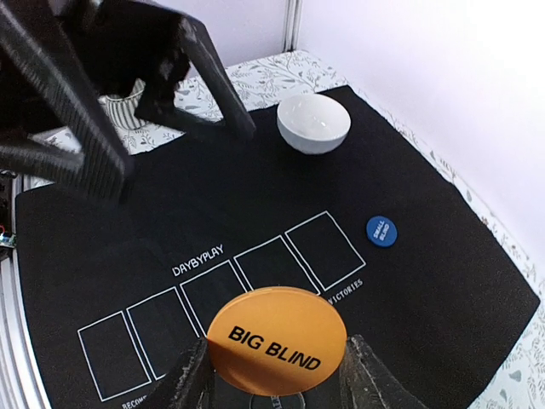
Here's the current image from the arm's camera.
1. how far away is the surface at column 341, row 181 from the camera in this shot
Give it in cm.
44.7 cm.
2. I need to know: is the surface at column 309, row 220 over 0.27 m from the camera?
Yes.
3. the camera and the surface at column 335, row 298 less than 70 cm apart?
Yes.
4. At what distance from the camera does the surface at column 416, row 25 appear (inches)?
16.3 in.
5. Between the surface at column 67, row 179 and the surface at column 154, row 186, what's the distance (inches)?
14.6 in.
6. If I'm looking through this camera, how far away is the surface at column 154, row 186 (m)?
0.417 m.
